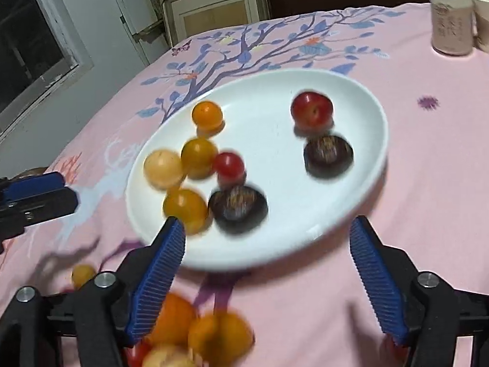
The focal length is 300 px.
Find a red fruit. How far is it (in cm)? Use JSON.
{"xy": [310, 108], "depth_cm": 27.5}
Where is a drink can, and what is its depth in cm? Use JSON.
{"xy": [450, 1], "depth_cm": 30.4}
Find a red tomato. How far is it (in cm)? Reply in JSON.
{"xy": [139, 355], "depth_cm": 15.1}
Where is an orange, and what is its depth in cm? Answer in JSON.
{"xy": [176, 315], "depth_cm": 15.9}
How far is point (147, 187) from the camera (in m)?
0.285
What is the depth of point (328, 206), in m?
0.220
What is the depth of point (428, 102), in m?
0.293
